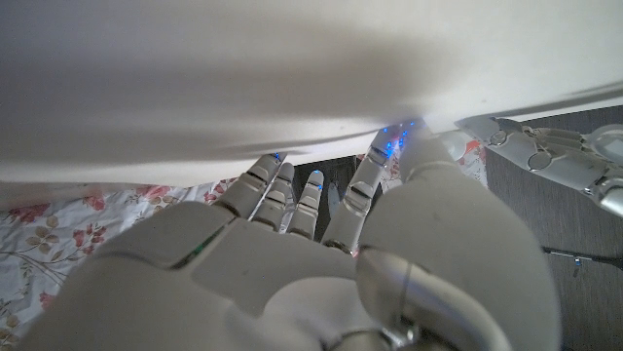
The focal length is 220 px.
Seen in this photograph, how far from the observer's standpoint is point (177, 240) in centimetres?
6.2

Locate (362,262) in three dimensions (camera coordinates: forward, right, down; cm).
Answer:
(5.4, 1.2, 1.8)

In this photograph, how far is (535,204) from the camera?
161.2 centimetres

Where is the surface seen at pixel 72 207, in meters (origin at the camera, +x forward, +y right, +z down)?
(0.462, -0.516, 0.047)

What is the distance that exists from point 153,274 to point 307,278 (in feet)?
0.12

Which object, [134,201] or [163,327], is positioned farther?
[134,201]

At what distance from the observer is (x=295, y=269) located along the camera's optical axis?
0.06m

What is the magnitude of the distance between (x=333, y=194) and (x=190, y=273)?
0.40m

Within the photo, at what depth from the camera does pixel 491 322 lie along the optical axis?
44 millimetres

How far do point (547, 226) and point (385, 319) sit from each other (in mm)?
2303

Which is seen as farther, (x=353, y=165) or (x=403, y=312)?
(x=353, y=165)

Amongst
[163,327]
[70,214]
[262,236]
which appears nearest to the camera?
[163,327]

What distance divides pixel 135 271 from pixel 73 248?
24.90 inches

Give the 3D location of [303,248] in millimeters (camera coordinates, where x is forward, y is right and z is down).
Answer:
(68, -4, 19)

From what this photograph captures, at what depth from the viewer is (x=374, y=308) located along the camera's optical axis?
0.177ft

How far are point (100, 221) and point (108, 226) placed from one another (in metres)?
0.02

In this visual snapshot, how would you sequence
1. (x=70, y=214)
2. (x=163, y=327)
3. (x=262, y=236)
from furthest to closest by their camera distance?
(x=70, y=214) → (x=262, y=236) → (x=163, y=327)

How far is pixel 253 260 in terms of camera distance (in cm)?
6.2

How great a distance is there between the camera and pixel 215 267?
5.8 cm

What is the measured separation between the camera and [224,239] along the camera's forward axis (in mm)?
65

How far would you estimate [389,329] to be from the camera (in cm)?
5.3
